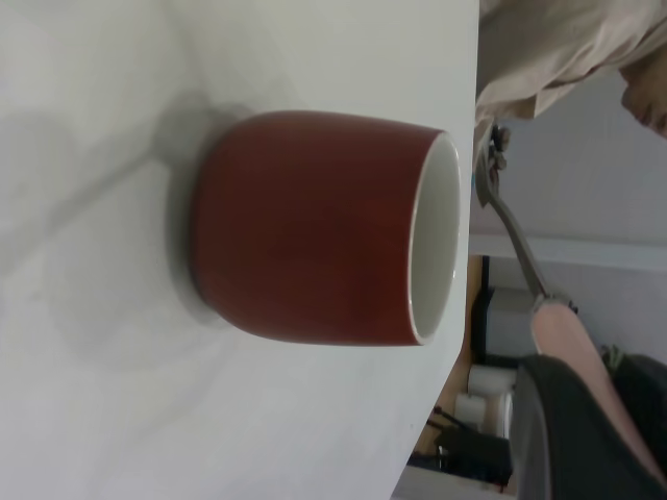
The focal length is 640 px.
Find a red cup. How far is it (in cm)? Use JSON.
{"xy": [325, 214], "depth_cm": 20.6}
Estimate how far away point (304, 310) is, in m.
0.218
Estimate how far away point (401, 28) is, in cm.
44.8
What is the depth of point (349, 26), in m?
0.360
